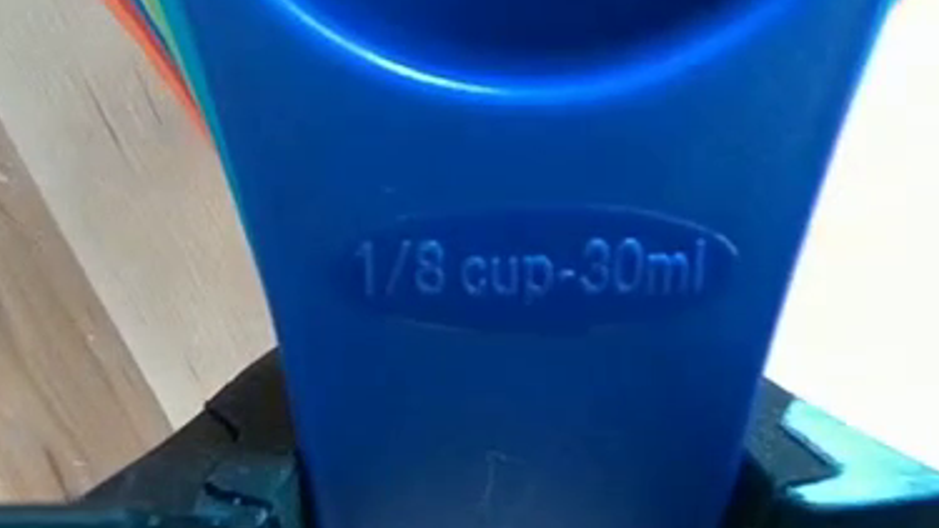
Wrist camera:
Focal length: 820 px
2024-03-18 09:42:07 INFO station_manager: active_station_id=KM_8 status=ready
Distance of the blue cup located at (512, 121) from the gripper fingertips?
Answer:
about 2.3 inches
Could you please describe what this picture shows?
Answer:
It is a close-up of a blue measuring cup handle embossed with "1/8 cup-30ml", with black gripper parts at the bottom and a wood-look surface behind it.
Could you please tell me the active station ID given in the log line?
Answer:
The active station ID is KM_8.
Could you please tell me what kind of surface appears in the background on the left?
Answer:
It is a light brown surface that looks like wood, with visible grain.
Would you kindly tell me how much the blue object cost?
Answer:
Sorry, the photo can't show its price.
